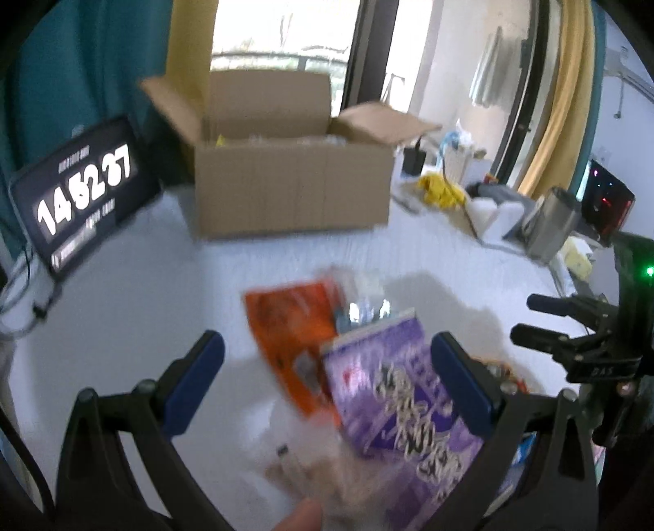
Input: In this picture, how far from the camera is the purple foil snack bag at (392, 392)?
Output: 16.8 cm
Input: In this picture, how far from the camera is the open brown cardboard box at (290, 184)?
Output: 27.6 cm
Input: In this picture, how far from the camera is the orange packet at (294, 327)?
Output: 20.6 cm
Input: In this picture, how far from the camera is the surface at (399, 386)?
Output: 17.2 cm
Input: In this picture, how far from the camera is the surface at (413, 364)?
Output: 18.6 cm
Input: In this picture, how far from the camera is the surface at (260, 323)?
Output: 21.9 cm
